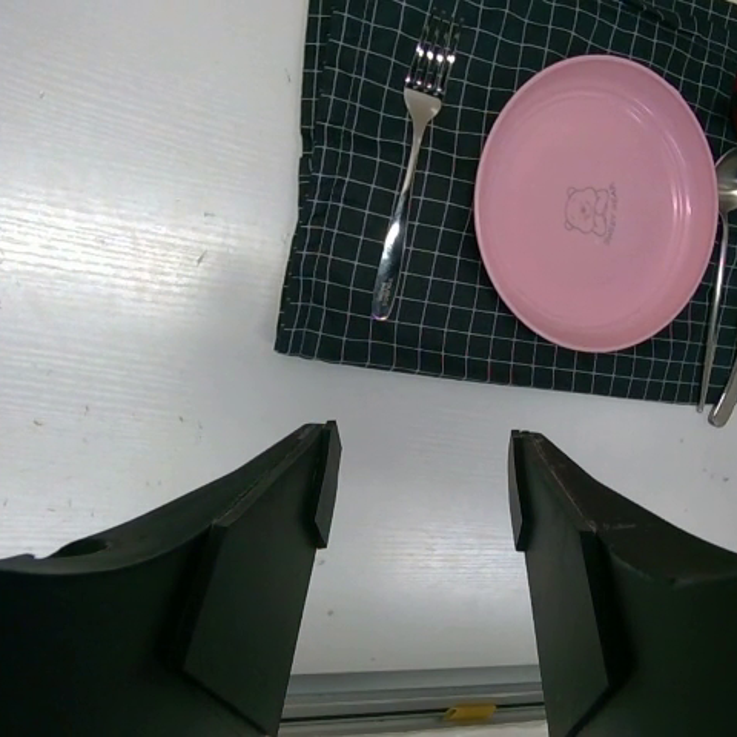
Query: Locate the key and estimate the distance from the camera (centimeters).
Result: I can't answer that: there isn't a key in the photo.
Query: Find the left/right offset of the spoon near x=725, y=231 relative to the tips of the gripper. Roughly is fine.
Result: Right by 22 cm
Query: How far is the pink plate near x=594, y=200 from my fingertips? Roughly is fine.
Result: Around 33 cm
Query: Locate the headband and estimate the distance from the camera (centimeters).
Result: I don't see any headband in this image.
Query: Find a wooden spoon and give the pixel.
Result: I can't see the wooden spoon here.
Query: Which way, and how far, should the hand shift sideways to be centered on the checked placemat near x=337, y=185? Roughly is fine.
Result: Left by 6 cm
